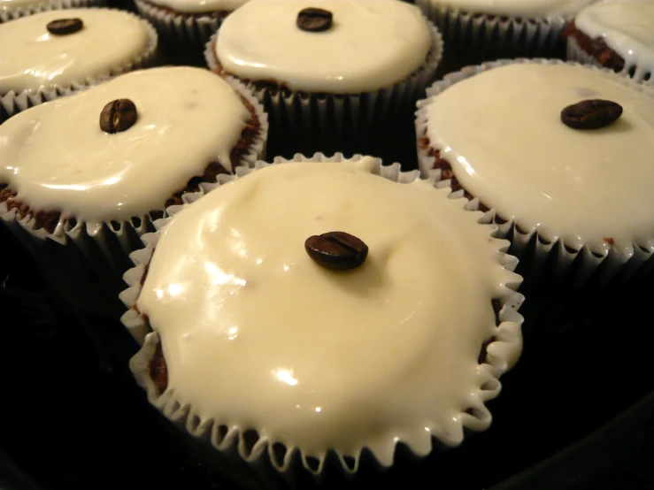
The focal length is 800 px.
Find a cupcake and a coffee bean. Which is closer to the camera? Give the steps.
Cupcake: at (323, 317), depth: about 13.5 cm
Coffee bean: at (591, 114), depth: about 17.0 cm
Depths: 13.5 < 17.0
Closer to the camera: cupcake
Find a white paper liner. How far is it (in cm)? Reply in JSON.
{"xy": [293, 457], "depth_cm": 12.7}
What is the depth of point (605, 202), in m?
0.159
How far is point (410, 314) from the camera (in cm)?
13.6
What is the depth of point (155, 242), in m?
0.156
